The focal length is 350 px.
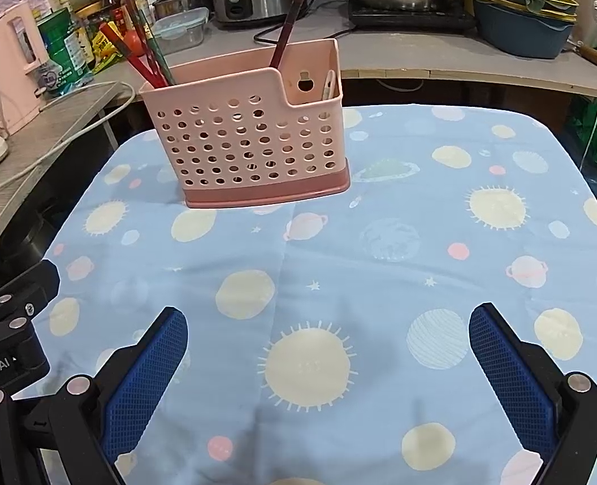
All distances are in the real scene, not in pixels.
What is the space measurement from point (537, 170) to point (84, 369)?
0.528 m

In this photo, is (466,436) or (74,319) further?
(74,319)

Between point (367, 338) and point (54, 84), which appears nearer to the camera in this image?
point (367, 338)

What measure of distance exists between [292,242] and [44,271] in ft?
0.728

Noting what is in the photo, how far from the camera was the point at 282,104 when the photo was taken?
0.287m

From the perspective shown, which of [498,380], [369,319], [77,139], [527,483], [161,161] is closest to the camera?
[498,380]

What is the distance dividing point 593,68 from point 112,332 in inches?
37.91

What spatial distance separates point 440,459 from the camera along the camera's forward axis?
7.23 inches

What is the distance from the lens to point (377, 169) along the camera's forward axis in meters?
0.377

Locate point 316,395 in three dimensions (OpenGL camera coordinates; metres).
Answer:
(0.011, -0.108, -0.231)

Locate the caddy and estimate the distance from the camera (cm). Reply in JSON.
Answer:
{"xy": [245, 130], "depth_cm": 31.0}

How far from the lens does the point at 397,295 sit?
0.270 meters

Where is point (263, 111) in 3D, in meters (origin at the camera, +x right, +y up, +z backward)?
(-0.032, 0.114, -0.292)

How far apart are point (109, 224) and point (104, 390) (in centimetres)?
37.6

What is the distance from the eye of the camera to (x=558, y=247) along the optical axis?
0.266 m

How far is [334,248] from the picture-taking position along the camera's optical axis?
313 millimetres

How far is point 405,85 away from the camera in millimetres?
541

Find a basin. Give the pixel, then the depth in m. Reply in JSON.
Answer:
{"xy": [524, 25], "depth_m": 0.455}

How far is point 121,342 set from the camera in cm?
28.0
